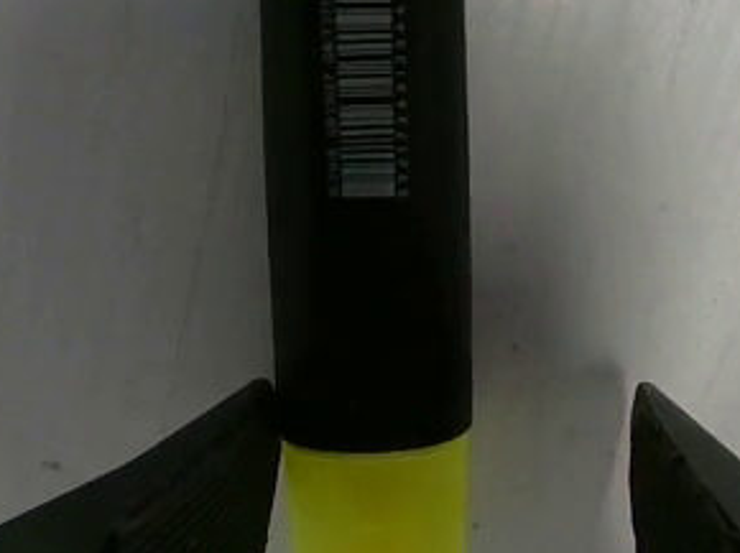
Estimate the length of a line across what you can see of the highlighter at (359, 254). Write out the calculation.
Actual size ≈ 2.6 cm
Opposite edges: (272, 257), (468, 251)
Size in the image = √((468 − 272)² + (257 − 251)²) = 196 px
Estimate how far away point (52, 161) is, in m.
0.132
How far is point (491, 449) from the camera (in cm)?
15.7
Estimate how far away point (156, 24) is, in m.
0.127
